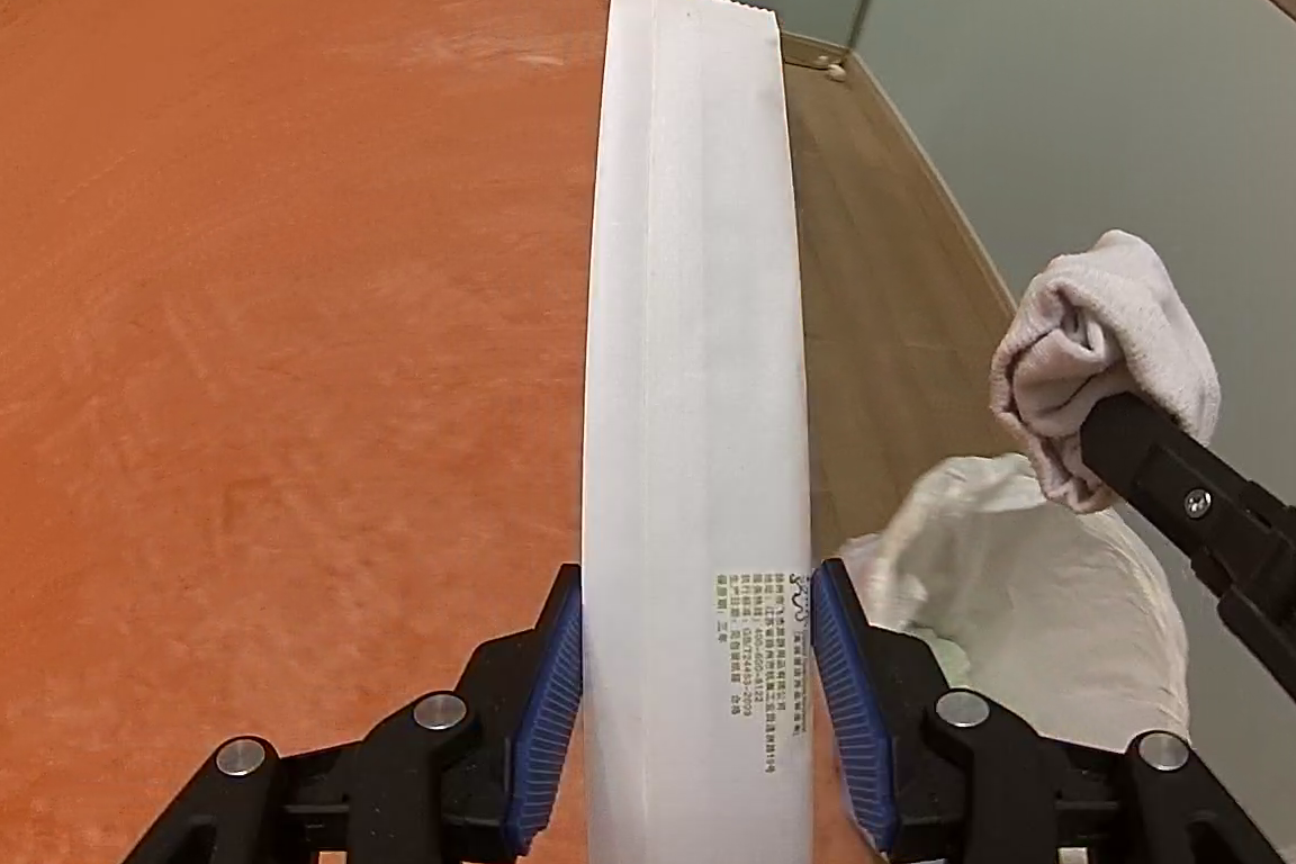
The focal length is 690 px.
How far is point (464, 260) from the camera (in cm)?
44.6
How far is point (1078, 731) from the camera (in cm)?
40.1
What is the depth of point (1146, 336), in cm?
11.8
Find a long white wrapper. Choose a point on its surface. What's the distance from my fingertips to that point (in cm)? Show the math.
Where the fingertips would meet: at (697, 578), depth ≈ 13.1 cm
Long white wrapper: at (698, 386), depth ≈ 12.1 cm
Forward = object depth - fingertip depth = 12.1 - 13.1 = -1.0 cm
Right of the fingertips ≈ 0.0 cm
Down from the fingertips ≈ -3.7 cm
Straight-line distance = √(forward² + right² + down²) = √((-1.0)² + 0.0² + (-3.7)²) = 3.8 cm
